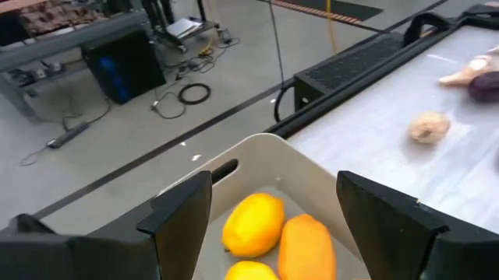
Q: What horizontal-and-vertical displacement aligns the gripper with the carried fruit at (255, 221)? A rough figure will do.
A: Slide 1 centimeter left and 9 centimeters down.
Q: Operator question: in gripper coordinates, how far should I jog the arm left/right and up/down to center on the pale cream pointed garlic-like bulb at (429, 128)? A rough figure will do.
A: You'd move 21 centimeters right and 3 centimeters down.
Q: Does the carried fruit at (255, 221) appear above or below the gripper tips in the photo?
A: In the photo, the carried fruit at (255, 221) is below the gripper tips.
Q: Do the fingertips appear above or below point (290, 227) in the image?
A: In the image, the fingertips are above point (290, 227).
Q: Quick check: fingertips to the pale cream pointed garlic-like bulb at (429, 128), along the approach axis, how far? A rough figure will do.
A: 20 centimeters from the fingertips.
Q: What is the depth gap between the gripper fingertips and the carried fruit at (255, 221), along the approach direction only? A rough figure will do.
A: Around 10 centimeters forward.
